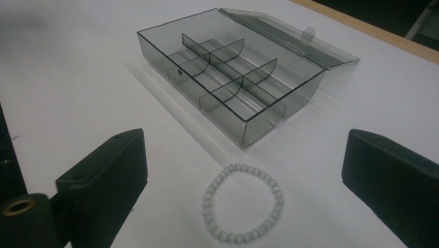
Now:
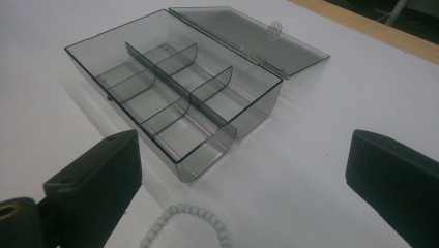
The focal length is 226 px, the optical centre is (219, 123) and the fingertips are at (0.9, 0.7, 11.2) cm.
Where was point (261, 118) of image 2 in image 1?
[302, 103]
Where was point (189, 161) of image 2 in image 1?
[251, 125]
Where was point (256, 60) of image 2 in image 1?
[301, 52]
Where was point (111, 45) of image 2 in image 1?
[171, 35]
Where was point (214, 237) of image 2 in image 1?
[268, 191]
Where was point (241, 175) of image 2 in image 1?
[288, 146]
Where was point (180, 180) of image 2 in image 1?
[237, 144]
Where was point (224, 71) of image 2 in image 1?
[268, 63]
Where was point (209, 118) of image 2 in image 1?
[258, 98]
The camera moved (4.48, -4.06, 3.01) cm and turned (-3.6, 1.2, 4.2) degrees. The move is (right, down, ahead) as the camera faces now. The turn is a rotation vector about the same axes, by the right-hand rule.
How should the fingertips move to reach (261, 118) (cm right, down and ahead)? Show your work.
Match in image 1: (302, 103)
Lens distortion: small
With the camera's turn undone = (302, 103) rotated by (3.6, -1.2, -4.2) degrees = (295, 83)
Disparity in y = 83 − 118 = -35 px
Pixels from centre = 83 − 123 = -40 px
Depth = (focal length × move down − pixels from centre × move ahead) ÷ disparity = (226 × (-4.06) − (-40) × 3.01) ÷ (-35) = (-917.56 − (-120.4)) ÷ (-35) = -797.16 ÷ (-35) = 22.8 cm
Right of the camera = (x − centre x) × depth ÷ focal length = (261 − 219) × 22.8 ÷ 226 = 4.2 cm
Down from the camera = (y − centre y) × depth ÷ focal length = (118 − 123) × 22.8 ÷ 226 = -0.5 cm
From the fingertips = (right, down, depth) − fingertips = (4.2, -0.5, 22.8) − (0.9, 0.7, 11.2) = (3.3, -1.2, 11.6) cm
Between the fingers? no
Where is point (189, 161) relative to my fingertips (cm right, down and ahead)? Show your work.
Match in image 1: (251, 125)
Lens distortion: small
With the camera's turn undone = (251, 125) rotated by (3.6, -1.2, -4.2) degrees = (246, 109)
Disparity in x = 246 − 189 = 57 px
Pixels from centre = 246 − 219 = 27 px
Depth = (focal length × move right − pixels from centre × move ahead) ÷ disparity = (226 × 4.48 − 27 × 3.01) ÷ 57 = (1012.48 − 81.27) ÷ 57 = 931.21 ÷ 57 = 16.3 cm
Right of the camera = (x − centre x) × depth ÷ focal length = (189 − 219) × 16.3 ÷ 226 = -2.2 cm
Down from the camera = (y − centre y) × depth ÷ focal length = (161 − 123) × 16.3 ÷ 226 = 2.7 cm
From the fingertips = (right, down, depth) − fingertips = (-2.2, 2.7, 16.3) − (0.9, 0.7, 11.2) = (-3.1, 2.0, 5.1) cm
Between the fingers? no
